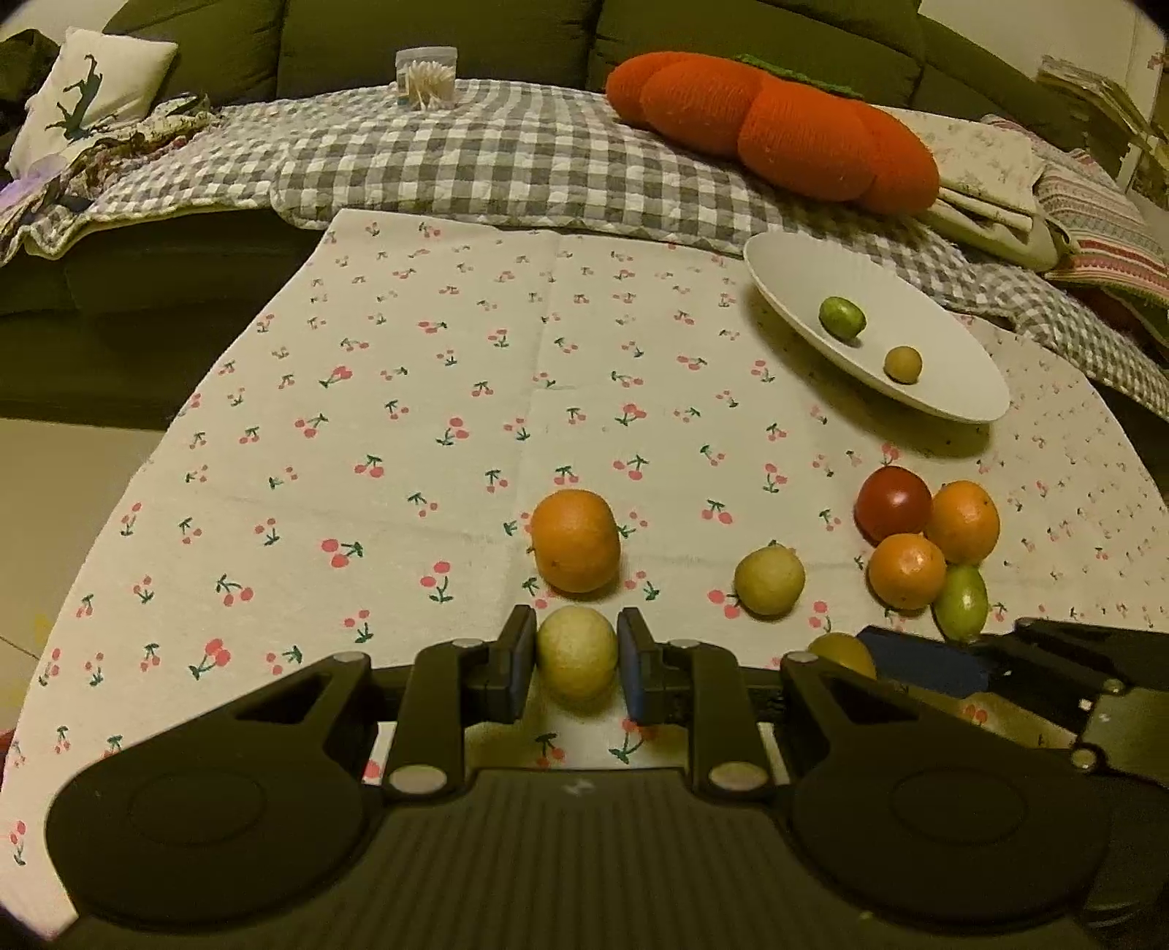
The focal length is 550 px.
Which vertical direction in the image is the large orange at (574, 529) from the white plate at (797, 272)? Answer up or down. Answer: down
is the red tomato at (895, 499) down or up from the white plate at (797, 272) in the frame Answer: down
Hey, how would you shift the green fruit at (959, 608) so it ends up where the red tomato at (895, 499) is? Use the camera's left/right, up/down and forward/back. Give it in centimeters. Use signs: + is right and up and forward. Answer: -2.2, 4.7, 2.6
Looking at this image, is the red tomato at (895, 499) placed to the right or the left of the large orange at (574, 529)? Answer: right
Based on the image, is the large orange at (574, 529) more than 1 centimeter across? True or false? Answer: True
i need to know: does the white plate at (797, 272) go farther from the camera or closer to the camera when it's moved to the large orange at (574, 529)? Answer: closer
